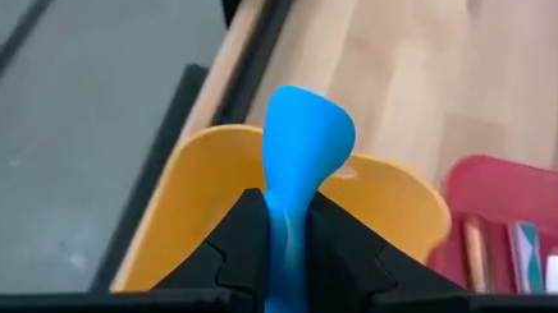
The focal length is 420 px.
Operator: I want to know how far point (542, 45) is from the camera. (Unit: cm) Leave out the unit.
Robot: 33.4
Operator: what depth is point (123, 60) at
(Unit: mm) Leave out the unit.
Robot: 1391
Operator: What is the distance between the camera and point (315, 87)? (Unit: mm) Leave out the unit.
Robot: 325
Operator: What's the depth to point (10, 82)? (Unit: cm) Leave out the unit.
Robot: 136.6
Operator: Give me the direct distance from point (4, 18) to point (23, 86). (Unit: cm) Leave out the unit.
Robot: 34.8
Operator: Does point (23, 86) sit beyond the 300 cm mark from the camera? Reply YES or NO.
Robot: NO
